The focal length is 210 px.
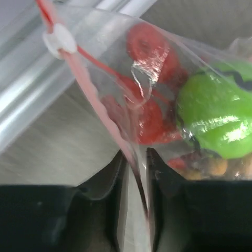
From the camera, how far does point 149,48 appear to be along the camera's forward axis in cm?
21.9

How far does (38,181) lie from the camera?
0.743ft

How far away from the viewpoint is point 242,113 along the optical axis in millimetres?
166

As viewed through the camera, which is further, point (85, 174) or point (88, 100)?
point (85, 174)

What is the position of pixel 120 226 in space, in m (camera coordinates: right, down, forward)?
(-0.002, 0.041, 0.083)

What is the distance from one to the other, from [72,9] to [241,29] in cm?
22.6

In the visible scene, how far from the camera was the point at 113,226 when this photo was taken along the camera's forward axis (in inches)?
2.45

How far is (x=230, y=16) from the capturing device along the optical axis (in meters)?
0.26

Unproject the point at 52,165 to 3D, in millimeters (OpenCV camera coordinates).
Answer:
(-78, 42, 228)

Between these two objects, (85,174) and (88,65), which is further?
(85,174)

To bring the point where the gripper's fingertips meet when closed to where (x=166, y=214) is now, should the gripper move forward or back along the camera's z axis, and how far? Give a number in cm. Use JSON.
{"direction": "back", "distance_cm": 10.1}

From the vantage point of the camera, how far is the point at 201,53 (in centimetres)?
25.1

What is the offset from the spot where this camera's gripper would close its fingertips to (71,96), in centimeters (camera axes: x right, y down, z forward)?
(-6.4, -4.9, 6.8)

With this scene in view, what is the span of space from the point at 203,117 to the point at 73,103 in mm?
131

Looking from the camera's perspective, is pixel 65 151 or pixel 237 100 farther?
pixel 65 151

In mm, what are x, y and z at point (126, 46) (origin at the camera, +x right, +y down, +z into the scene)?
(0, -83, 217)

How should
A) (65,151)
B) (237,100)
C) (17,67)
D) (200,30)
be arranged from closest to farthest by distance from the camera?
(237,100), (17,67), (65,151), (200,30)

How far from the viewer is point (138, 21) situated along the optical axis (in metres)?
0.22

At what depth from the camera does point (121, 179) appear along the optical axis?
0.09 metres

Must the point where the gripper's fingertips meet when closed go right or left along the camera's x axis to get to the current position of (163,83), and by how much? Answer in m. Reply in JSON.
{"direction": "right", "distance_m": 0.031}

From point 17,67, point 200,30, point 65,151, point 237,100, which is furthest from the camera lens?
point 200,30

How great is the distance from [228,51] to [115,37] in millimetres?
162

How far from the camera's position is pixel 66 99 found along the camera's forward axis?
216 mm

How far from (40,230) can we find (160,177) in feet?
0.22

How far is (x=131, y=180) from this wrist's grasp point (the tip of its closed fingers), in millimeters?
131

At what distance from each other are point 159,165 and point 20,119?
16.0 cm
